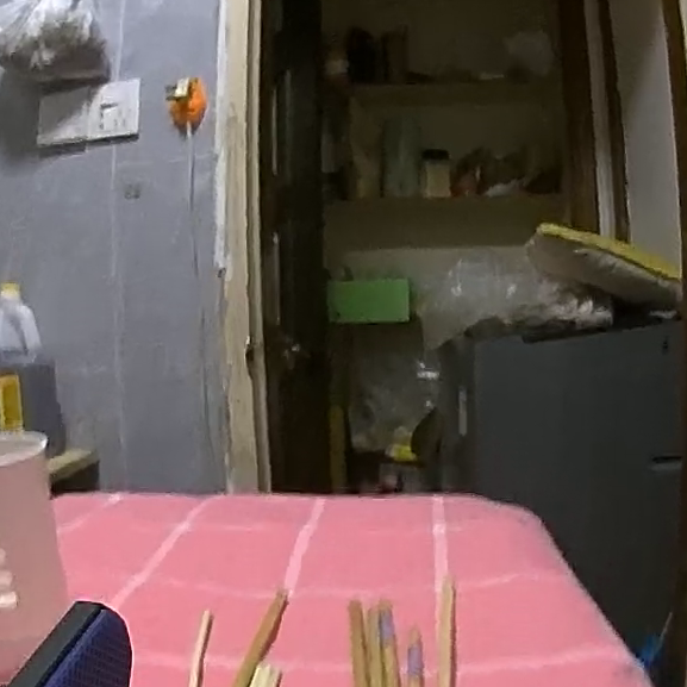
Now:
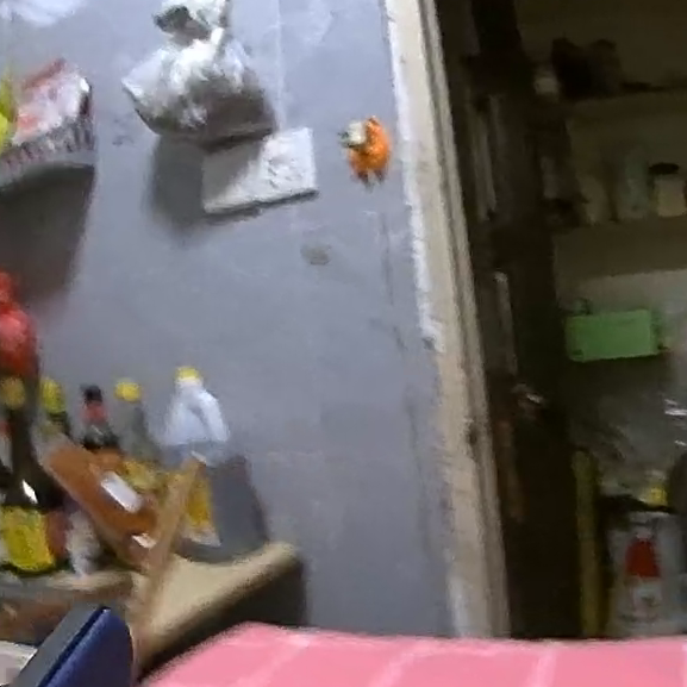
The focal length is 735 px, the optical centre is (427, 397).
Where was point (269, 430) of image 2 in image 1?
[75, 343]
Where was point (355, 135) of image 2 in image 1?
[178, 89]
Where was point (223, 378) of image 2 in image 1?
[36, 294]
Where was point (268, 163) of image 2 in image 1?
[99, 107]
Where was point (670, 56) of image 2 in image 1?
[456, 53]
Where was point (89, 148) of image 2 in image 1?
out of view
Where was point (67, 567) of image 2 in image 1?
out of view
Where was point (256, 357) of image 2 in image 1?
[68, 277]
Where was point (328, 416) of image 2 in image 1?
[127, 331]
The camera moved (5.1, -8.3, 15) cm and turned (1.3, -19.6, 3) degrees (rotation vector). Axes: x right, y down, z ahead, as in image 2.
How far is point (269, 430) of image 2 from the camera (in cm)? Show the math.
Match in image 1: (75, 343)
Lens distortion: too large to triangulate
Estimated depth ≈ 97.6 cm
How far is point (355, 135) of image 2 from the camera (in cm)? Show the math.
Match in image 1: (178, 89)
Lens distortion: too large to triangulate
Estimated depth ≈ 87.3 cm
